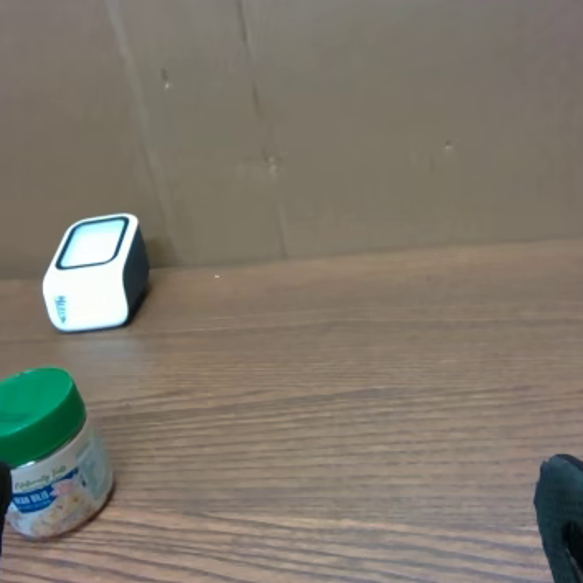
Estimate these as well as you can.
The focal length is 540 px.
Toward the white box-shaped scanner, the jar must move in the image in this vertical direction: up.
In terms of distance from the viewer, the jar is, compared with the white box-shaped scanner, closer.
